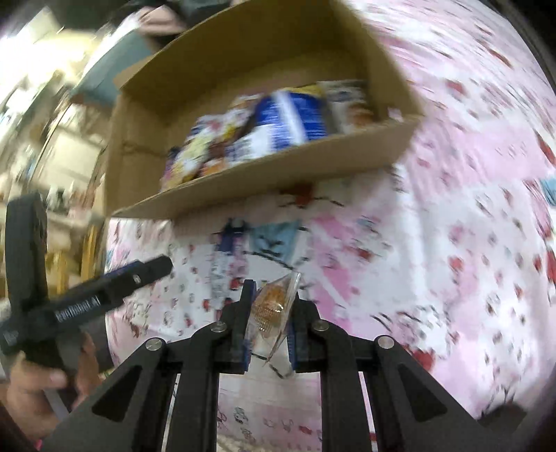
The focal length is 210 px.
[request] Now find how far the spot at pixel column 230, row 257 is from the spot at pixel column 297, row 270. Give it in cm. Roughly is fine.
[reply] 7
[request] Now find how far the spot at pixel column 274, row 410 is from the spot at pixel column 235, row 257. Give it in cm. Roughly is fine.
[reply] 15
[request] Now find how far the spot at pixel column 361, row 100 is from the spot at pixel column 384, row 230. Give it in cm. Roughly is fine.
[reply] 12
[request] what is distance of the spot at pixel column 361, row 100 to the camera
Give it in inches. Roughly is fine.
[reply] 6
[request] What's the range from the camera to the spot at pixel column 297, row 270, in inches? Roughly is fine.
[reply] 7
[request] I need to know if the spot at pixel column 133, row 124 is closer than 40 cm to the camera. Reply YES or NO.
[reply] YES
